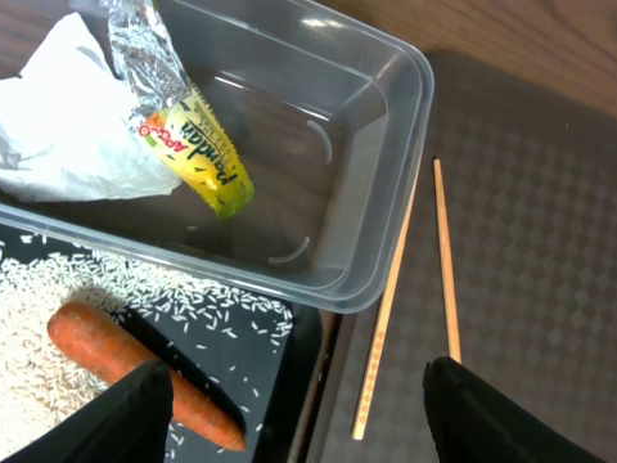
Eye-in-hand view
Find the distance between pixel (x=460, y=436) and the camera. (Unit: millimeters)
79 mm
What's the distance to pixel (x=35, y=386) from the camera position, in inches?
9.1 in
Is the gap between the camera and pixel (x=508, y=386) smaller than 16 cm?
No
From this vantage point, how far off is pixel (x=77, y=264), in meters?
0.246 m
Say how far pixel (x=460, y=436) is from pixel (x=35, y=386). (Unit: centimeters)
24.4 cm
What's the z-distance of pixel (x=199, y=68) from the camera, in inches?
10.6 in
